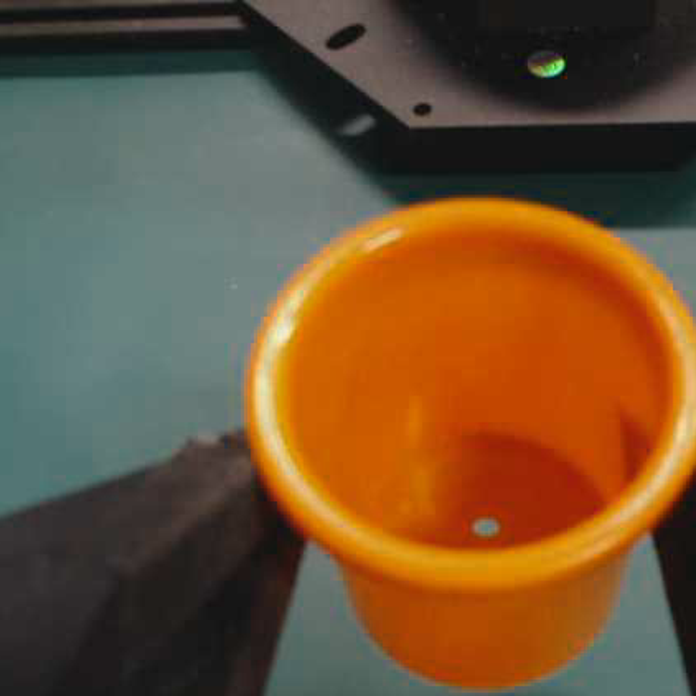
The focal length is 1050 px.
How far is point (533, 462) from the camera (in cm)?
15.4
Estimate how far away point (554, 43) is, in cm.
19.3
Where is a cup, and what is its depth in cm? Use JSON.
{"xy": [479, 383], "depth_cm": 14.6}
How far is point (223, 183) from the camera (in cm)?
21.9
